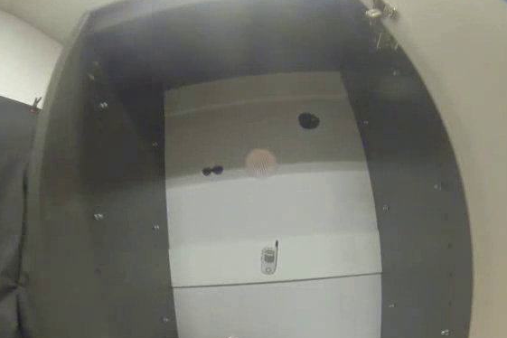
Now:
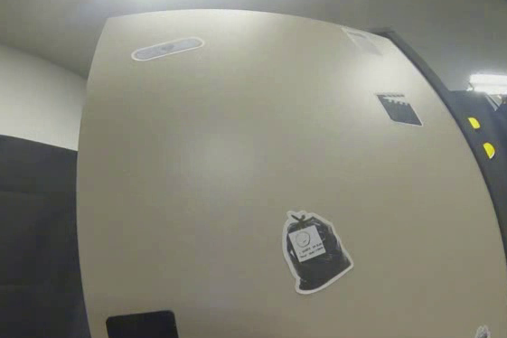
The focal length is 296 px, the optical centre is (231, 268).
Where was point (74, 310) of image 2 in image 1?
out of view
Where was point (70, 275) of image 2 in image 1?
out of view
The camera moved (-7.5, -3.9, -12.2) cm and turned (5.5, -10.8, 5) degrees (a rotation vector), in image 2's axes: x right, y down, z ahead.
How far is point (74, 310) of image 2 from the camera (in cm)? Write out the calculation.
Same point in image 1: out of view, so can't triangulate
Depth by eye: about 90.7 cm
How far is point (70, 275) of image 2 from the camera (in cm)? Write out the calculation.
Same point in image 1: out of view, so can't triangulate
Depth by eye: about 92.9 cm
